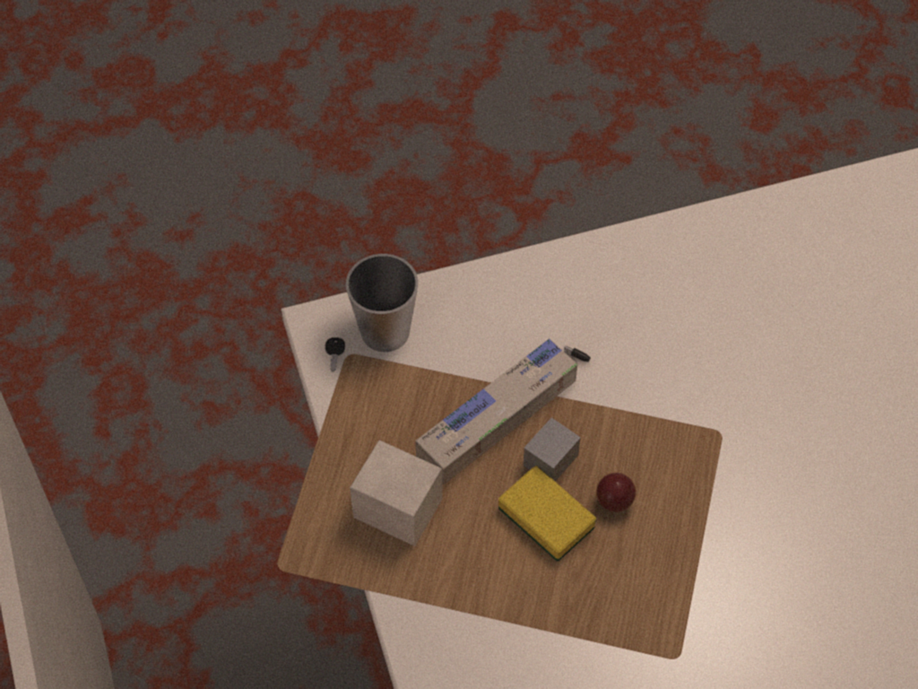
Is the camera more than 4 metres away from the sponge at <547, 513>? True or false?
false
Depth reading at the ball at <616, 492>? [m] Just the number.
1.88
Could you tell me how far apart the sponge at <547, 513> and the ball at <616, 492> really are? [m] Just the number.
0.08
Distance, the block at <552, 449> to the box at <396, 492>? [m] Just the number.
0.18
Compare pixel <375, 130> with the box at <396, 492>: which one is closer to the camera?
box at <396, 492>
